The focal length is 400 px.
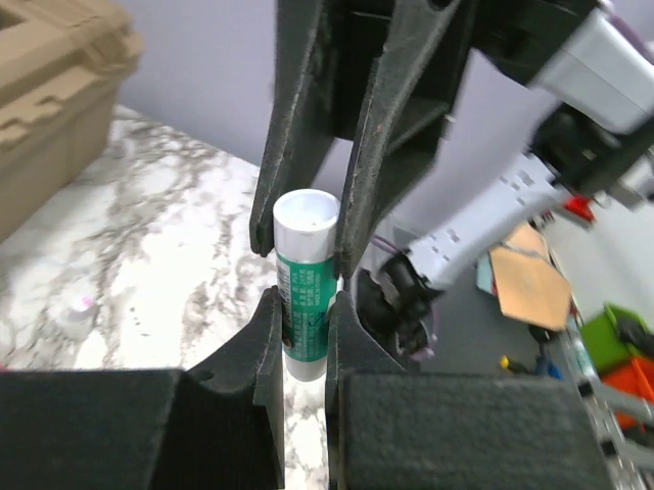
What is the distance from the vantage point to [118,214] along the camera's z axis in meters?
0.55

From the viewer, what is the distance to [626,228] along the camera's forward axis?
233.5cm

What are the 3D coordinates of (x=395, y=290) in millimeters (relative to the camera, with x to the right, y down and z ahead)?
(89, 55, 546)

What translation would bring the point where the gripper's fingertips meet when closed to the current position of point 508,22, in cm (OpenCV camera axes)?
(10.1, -13.9, 6.1)

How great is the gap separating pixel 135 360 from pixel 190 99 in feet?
1.56

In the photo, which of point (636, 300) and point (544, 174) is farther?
point (636, 300)

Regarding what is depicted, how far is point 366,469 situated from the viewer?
35mm

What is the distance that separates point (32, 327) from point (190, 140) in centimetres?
42.1

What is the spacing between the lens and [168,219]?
0.59 meters

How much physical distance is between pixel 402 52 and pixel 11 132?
37.2 cm

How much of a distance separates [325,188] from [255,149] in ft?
0.52

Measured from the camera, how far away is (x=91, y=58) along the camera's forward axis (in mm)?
416

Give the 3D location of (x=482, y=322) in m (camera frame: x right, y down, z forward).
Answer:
(0.296, 0.140, 0.777)

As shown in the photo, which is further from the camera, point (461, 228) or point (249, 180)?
point (249, 180)

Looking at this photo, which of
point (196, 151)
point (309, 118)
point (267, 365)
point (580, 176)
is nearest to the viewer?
point (267, 365)

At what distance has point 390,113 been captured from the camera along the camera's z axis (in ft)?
0.36

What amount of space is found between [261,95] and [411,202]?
1.208 ft

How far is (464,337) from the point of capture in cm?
72.2

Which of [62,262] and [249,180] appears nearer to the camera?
[62,262]

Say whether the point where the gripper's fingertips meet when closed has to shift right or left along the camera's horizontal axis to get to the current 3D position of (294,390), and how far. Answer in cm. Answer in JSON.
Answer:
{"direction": "left", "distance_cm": 3.9}

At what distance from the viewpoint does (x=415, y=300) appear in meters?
0.54

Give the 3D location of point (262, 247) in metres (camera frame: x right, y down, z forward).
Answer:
(-0.021, -0.001, 0.122)

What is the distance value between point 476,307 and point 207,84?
65.3cm

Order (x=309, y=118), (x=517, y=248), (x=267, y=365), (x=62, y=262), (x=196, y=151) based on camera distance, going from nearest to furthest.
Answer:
(x=267, y=365) → (x=309, y=118) → (x=62, y=262) → (x=196, y=151) → (x=517, y=248)

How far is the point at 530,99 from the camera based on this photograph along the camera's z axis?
2.210ft

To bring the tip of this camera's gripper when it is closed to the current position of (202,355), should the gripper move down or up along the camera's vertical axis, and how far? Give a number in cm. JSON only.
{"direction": "down", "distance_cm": 10.9}

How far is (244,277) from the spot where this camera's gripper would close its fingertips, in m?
0.46
